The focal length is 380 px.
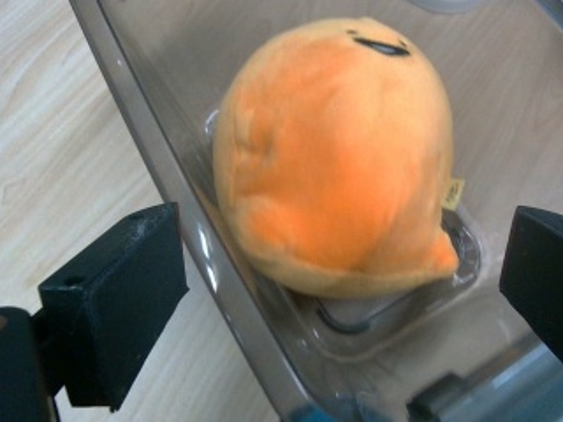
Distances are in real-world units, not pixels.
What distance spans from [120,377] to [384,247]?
0.10 m

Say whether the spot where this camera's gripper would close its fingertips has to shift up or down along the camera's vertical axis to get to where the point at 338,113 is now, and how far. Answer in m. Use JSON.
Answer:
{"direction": "up", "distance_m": 0.045}

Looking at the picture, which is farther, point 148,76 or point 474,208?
point 148,76

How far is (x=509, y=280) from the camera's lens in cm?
9.1

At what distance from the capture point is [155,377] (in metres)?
0.23

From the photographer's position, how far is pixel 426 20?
0.30 meters

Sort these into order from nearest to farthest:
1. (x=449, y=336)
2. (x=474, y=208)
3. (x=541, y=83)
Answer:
(x=449, y=336) < (x=474, y=208) < (x=541, y=83)

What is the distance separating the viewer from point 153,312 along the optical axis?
86 mm

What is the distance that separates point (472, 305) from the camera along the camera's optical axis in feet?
0.75

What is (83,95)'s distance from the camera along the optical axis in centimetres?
29.9

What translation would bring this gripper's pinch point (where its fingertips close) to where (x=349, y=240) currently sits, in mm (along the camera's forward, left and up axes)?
(33, -9, -4)

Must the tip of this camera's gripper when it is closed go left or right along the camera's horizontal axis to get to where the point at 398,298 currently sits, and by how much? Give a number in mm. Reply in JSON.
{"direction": "right", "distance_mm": 55}

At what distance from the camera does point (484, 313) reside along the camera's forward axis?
226mm

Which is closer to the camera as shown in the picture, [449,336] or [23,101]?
[449,336]

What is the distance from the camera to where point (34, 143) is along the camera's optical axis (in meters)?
0.29

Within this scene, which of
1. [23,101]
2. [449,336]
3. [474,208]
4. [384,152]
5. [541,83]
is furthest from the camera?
[23,101]

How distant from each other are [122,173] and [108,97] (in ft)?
0.22

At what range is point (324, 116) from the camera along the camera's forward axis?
145 millimetres

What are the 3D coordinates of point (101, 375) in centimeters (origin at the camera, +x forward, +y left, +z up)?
(7.0, 3.2, -2.9)

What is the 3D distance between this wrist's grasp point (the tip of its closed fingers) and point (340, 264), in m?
0.04

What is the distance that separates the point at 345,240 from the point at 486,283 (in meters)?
0.14

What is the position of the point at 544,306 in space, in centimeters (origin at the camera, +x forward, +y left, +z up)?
(7.9, -5.8, -2.1)

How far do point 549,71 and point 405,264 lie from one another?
23.5 centimetres

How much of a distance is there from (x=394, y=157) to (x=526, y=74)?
0.722ft

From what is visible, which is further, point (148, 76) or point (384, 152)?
point (148, 76)

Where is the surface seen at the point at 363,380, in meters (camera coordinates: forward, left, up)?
(0.219, -0.048, -0.099)

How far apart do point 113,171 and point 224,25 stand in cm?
14.7
